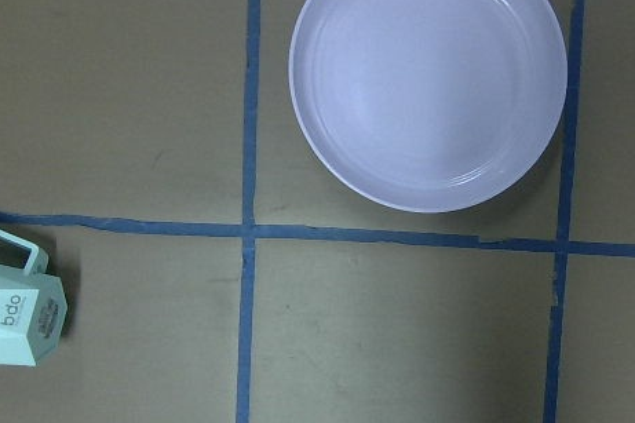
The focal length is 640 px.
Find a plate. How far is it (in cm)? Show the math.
Location: (427, 69)
Edges: (288, 71), (566, 71)
Size in the image = 566 - 288 = 278 px
Real size: about 20.1 cm
Distance from the camera = focal length * real size / size in the image = 640 * 20.1 / 278 = 46.3 cm
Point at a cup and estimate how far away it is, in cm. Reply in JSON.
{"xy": [4, 327], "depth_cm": 43.2}
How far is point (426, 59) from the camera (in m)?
0.479
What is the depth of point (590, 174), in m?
0.494
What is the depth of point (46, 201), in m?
0.491
